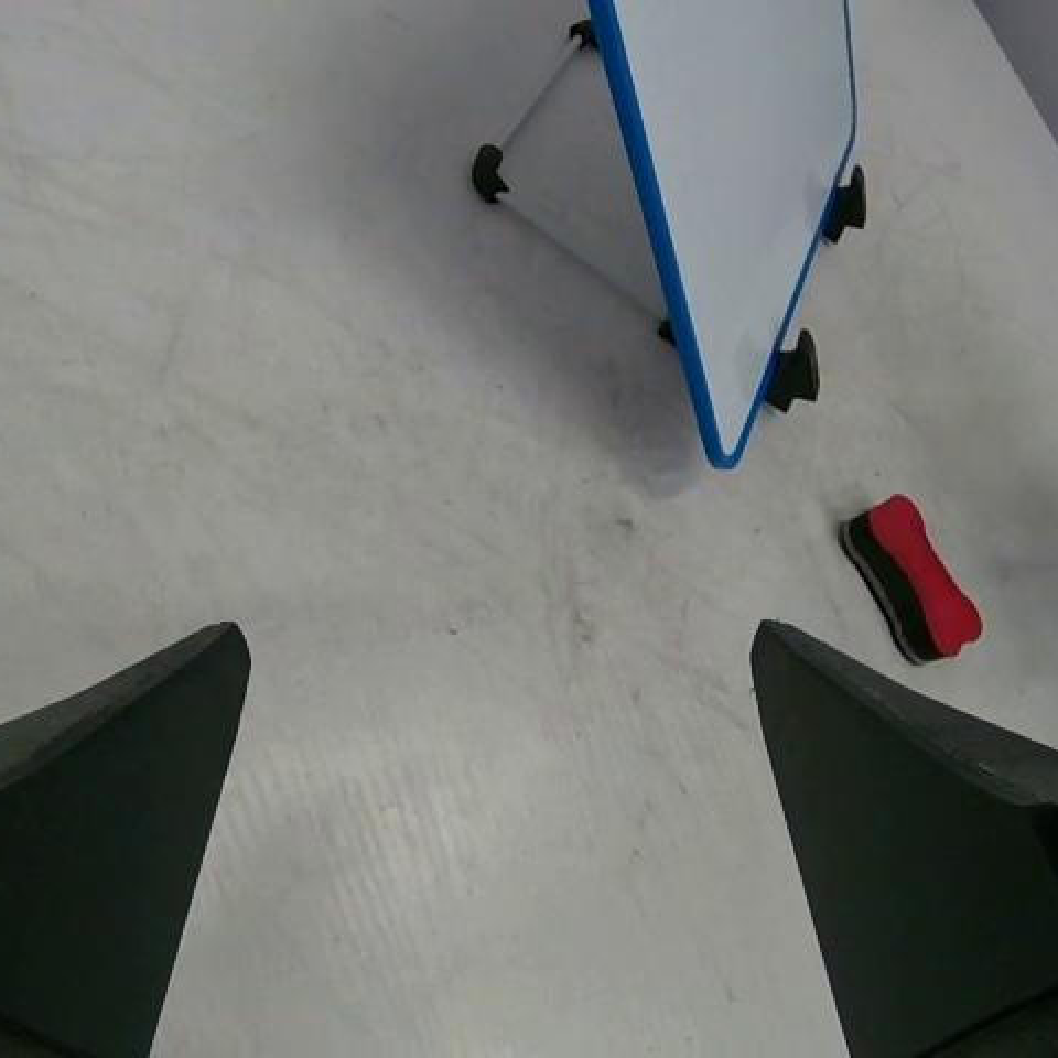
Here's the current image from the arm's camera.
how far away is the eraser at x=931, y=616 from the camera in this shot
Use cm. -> 36.7 cm
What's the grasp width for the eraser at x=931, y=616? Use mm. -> 33 mm
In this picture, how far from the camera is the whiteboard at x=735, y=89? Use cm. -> 31.1 cm
